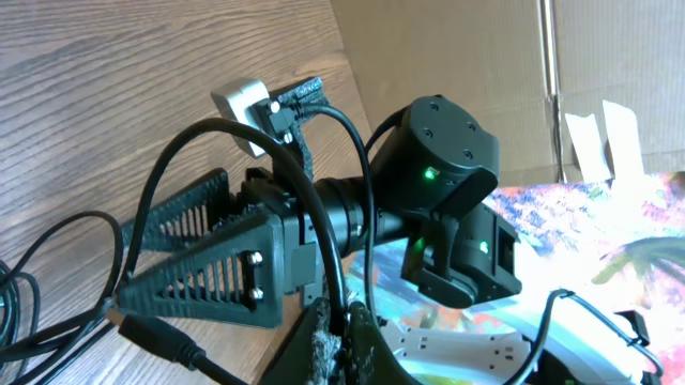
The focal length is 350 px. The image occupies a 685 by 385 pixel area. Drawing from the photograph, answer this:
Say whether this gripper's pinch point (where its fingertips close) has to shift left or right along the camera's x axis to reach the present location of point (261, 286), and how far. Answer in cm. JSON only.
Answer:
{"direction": "left", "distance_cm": 4.3}

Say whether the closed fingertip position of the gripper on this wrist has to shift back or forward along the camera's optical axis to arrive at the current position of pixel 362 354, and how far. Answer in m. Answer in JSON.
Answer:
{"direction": "back", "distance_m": 0.032}

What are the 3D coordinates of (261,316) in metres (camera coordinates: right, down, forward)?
(-0.045, 0.067, 0.190)

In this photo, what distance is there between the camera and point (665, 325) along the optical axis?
35.89 inches

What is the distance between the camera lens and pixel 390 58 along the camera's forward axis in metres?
0.870

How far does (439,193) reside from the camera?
0.224 meters

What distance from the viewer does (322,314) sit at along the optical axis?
8.0 centimetres

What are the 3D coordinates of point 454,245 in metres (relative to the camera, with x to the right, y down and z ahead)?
(0.084, 0.039, 0.263)

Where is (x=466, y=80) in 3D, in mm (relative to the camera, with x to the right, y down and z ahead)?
(293, -270, 830)

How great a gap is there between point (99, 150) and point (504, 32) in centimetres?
78.4

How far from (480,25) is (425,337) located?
665mm

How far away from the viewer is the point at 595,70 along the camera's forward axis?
722mm

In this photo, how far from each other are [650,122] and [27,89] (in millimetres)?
1026

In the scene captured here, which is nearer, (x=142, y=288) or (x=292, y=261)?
(x=142, y=288)

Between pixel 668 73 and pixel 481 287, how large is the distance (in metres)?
0.747

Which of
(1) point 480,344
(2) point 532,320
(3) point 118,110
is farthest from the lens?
(1) point 480,344

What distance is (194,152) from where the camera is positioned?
45.4 cm

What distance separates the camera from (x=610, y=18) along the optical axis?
0.674 m

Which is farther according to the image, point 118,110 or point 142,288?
point 118,110

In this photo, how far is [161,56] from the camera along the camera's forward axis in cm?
42.6

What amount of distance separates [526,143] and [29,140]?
90.7 cm

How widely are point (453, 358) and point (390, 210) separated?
29.2 centimetres

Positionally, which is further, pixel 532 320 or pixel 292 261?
pixel 532 320

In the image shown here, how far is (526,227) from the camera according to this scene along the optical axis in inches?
37.23

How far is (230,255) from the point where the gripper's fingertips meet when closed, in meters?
0.098

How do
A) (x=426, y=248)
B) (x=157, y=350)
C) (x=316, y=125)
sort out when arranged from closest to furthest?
1. (x=157, y=350)
2. (x=426, y=248)
3. (x=316, y=125)

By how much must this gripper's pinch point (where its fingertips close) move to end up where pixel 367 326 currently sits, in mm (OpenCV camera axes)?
(6, -5, -21)
